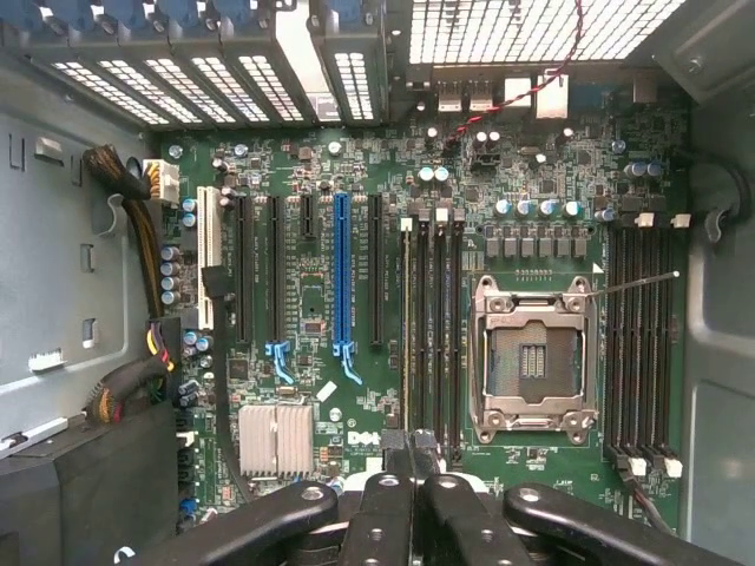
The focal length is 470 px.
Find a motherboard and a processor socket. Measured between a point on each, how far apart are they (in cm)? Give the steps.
Motherboard: at (426, 276), depth ≈ 27.9 cm
Processor socket: at (533, 341), depth ≈ 28.0 cm
Gap across the image ≈ 7.6 cm
Depth gap = 28.0 − 27.9 = 0.1 cm
Distance = √(gap across the image² + depth gap²) = √(7.6² + 0.1²) = 7.6 cm
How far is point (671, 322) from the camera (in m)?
0.28
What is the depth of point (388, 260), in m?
0.28
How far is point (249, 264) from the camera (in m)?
0.28
